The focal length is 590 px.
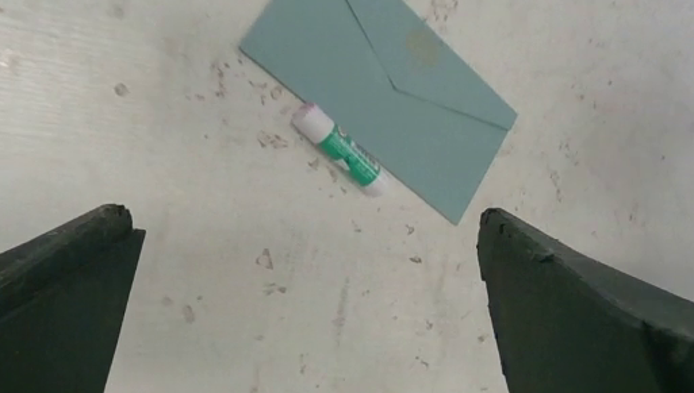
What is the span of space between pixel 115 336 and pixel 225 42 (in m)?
0.267

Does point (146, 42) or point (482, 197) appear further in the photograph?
point (482, 197)

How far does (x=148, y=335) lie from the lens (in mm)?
361

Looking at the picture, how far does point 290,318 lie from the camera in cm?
40.6

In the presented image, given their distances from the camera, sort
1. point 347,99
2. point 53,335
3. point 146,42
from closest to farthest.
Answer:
point 53,335 → point 146,42 → point 347,99

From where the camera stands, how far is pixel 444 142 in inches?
17.95

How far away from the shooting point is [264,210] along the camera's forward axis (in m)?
0.391

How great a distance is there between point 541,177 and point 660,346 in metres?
0.460

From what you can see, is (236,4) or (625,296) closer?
(625,296)

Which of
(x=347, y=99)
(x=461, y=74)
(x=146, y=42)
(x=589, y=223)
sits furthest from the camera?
(x=589, y=223)

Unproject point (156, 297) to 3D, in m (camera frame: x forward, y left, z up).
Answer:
(0.361, 0.118, -0.062)

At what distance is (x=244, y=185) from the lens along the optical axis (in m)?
0.382

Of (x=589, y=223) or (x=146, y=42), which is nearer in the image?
(x=146, y=42)

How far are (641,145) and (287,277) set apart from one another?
1.257 feet

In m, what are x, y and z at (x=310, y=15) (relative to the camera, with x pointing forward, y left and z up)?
(0.394, 0.025, 0.125)

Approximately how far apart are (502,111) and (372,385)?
0.783 ft

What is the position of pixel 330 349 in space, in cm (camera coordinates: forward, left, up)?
(42.4, 1.2, -10.8)

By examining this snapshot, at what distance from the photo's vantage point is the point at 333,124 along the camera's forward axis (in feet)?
1.288

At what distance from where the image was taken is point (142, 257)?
1.164 ft

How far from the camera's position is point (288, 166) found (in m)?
0.397

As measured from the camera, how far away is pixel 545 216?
1.696ft

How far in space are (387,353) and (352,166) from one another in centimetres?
14.7

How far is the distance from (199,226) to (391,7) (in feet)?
0.687
